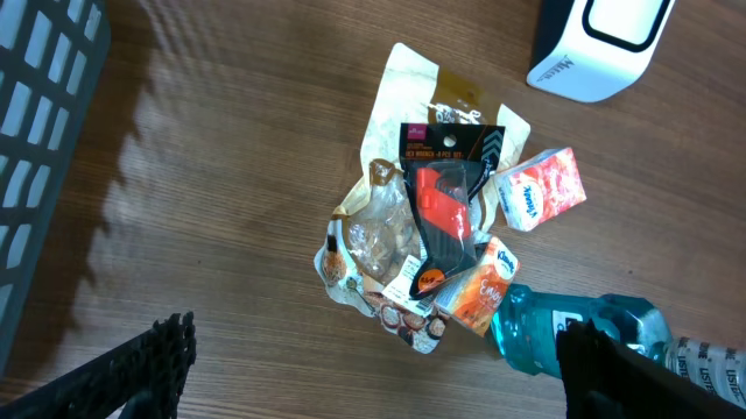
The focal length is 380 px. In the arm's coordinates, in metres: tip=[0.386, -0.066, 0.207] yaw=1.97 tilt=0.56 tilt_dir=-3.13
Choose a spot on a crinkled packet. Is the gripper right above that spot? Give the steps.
Crinkled packet: pixel (368, 256)
Going straight down, the gripper lands at: (310, 267)
Gap right in the picture ≈ 0.043 m
Gap up in the picture ≈ 0.011 m
Picture right, in the arm's axes = (cos(yaw), sin(yaw)) = (cos(1.97), sin(1.97)) = (-0.389, 0.921)
Picture up, in the arm's axes = (-sin(yaw), cos(yaw)) = (-0.921, -0.389)
Move = gap right · picture right + gap up · picture up = 0.043 · (-0.389, 0.921) + 0.011 · (-0.921, -0.389) = (-0.027, 0.035) m
Target = tip + move = (0.386, -0.066) + (-0.027, 0.035) = (0.359, -0.031) m
Distance to move = √((-0.027)² + 0.035²) = 0.044 m
Lined up (within 0.02 m)? 0.044 ≥ 0.02, so no
